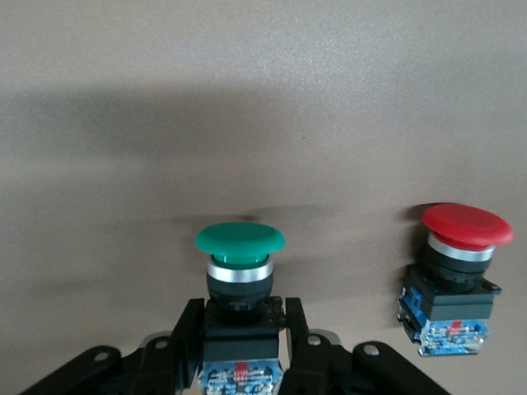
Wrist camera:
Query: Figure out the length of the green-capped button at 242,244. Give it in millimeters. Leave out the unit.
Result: 37
